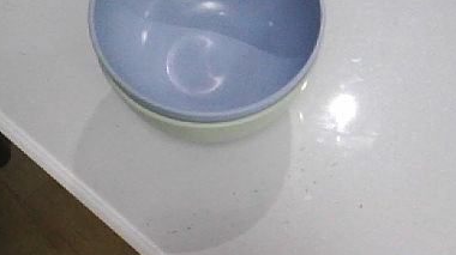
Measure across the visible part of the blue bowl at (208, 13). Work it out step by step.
Actual size: about 13.3 cm
Edge pixels: (89, 22), (322, 22)
Size in the image = 322 - 89 = 233 px
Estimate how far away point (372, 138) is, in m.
0.385
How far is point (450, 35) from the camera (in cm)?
41.7
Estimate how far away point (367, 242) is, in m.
0.356
